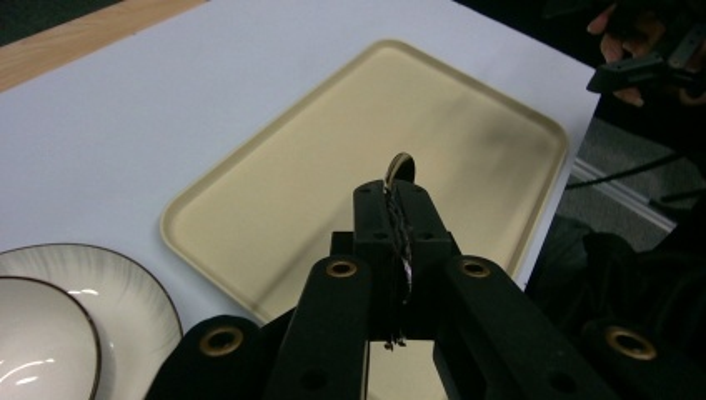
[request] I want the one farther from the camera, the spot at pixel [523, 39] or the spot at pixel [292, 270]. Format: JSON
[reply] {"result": "spot at pixel [523, 39]"}
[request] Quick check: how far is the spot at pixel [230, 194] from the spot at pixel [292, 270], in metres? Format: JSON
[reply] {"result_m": 0.090}
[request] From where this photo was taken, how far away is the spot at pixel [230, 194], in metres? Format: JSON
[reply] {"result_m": 0.317}
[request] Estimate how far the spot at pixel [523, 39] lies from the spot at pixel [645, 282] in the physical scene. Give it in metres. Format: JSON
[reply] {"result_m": 0.398}
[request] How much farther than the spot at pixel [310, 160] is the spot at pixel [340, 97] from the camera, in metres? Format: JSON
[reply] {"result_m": 0.058}
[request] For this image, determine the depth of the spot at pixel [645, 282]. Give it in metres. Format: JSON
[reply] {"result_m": 0.319}
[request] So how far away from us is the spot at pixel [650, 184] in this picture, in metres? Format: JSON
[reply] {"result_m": 1.325}
